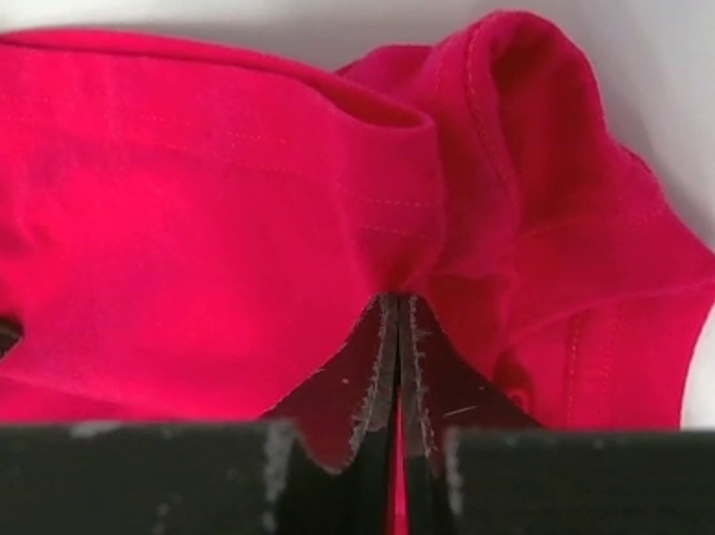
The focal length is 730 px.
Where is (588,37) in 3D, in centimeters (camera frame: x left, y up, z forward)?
(-4.9, 4.9, 14.3)

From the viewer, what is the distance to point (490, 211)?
0.16 meters

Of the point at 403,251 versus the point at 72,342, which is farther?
the point at 72,342

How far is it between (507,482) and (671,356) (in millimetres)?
147

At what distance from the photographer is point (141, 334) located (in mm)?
252

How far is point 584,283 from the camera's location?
0.16m

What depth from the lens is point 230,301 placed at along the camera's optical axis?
22.8 centimetres

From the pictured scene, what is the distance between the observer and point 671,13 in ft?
0.44

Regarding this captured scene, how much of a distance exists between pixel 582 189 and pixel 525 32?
1.50 inches

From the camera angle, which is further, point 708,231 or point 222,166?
point 222,166

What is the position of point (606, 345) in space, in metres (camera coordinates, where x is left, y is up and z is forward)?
(-0.060, -0.019, 0.167)

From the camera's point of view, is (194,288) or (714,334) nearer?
(714,334)

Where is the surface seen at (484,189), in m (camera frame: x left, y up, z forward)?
(-0.029, 0.018, 0.158)

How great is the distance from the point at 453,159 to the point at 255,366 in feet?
0.36

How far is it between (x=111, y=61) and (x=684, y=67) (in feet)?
0.51

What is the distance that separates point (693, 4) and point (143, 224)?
16.8 cm

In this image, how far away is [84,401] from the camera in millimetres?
265

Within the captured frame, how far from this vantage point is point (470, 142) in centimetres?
15.6

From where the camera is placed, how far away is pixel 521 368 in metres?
0.18

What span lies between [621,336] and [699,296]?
22 millimetres

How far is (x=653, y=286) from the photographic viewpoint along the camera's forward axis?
0.514 ft
